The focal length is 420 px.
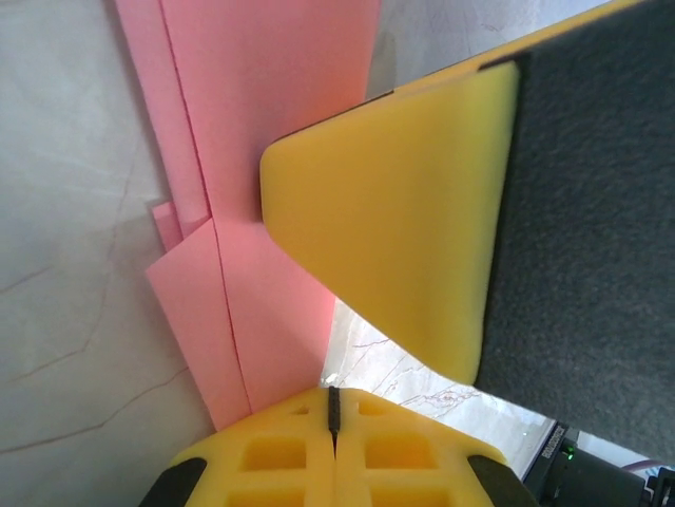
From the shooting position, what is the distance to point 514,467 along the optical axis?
10.74 inches

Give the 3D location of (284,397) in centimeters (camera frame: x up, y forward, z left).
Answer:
(-2.9, 8.4, 1.0)

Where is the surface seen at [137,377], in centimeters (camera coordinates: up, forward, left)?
(-1.8, 6.0, 2.8)

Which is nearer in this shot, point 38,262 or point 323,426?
point 38,262

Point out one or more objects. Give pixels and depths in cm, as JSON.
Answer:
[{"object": "pink paper", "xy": [274, 106], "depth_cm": 6.6}]

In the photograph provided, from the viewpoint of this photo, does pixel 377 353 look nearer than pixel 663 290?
No

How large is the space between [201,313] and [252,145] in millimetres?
28

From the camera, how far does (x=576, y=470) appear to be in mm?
327

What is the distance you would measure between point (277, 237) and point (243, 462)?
0.036 meters

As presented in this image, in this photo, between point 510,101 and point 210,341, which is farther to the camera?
point 210,341

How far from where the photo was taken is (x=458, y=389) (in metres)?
0.160

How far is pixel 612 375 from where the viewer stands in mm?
37

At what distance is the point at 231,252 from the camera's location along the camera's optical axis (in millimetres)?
67

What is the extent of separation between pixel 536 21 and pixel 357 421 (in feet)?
0.463

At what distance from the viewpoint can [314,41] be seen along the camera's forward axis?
0.226ft

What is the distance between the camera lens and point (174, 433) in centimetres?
6.7

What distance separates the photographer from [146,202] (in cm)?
5.5

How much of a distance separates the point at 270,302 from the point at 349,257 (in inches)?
1.13
